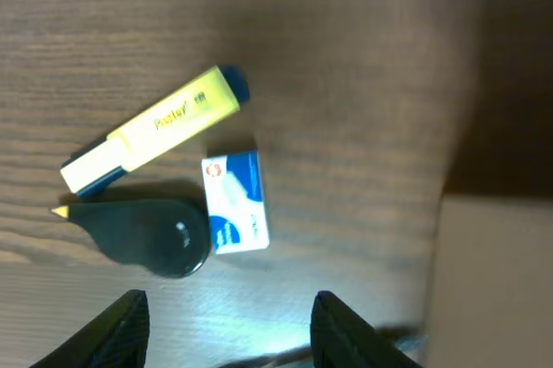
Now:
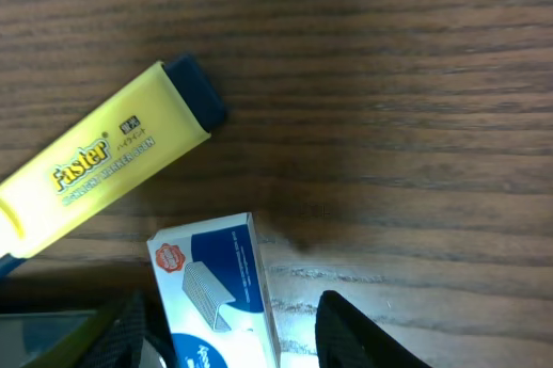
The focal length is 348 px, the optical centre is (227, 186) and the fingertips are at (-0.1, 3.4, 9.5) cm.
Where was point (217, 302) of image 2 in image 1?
[239, 194]
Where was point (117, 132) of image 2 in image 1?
[192, 101]
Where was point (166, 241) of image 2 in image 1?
[211, 162]
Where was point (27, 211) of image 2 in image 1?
[136, 141]
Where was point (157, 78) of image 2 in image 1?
[216, 73]
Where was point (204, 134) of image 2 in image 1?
[237, 107]
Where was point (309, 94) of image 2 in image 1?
[293, 90]
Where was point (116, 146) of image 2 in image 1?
[191, 109]
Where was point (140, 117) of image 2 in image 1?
[205, 94]
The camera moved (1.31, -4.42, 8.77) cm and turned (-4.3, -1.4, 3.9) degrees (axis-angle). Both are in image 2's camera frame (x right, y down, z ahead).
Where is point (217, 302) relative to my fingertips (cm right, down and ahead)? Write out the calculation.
Match in image 1: (239, 194)
Lens distortion: small
Corrected for the turn = (239, 194) rotated by (4.3, 1.4, -3.9) degrees = (247, 167)
Disparity in y = 167 − 302 = -135 px
Pixels from centre = 167 − 186 = -19 px
Depth = (focal length × move down − pixels from centre × move ahead) ÷ disparity = (348 × (-4.42) − (-19) × 8.77) ÷ (-135) = (-1538.16 − (-166.63)) ÷ (-135) = -1371.53 ÷ (-135) = 10.2 cm
Right of the camera = (x − centre x) × depth ÷ focal length = (217 − 227) × 10.2 ÷ 348 = -0.3 cm
Down from the camera = (y − centre y) × depth ÷ focal length = (302 − 186) × 10.2 ÷ 348 = 3.4 cm
From the fingertips = (right, down, depth) − fingertips = (-0.3, 3.4, 10.2) − (-0.1, 3.4, 9.5) = (-0.2, 0.0, 0.7) cm
Between the fingers? maybe
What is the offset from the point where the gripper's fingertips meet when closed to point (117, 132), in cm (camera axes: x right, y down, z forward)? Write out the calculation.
Match in image 1: (192, 101)
Lens distortion: small
Corrected for the turn = (192, 101) rotated by (4.3, 1.4, -3.9) degrees = (193, 75)
Disparity in x = 193 − 117 = 76 px
Pixels from centre = 193 − 227 = -34 px
Depth = (focal length × move right − pixels from centre × move ahead) ÷ disparity = (348 × 1.31 − (-34) × 8.77) ÷ 76 = (455.88 − (-298.18)) ÷ 76 = 754.06 ÷ 76 = 9.9 cm
Right of the camera = (x − centre x) × depth ÷ focal length = (117 − 227) × 9.9 ÷ 348 = -3.1 cm
Down from the camera = (y − centre y) × depth ÷ focal length = (132 − 186) × 9.9 ÷ 348 = -1.5 cm
From the fingertips = (right, down, depth) − fingertips = (-3.1, -1.5, 9.9) − (-0.1, 3.4, 9.5) = (-3.0, -4.9, 0.4) cm
Between the fingers? no
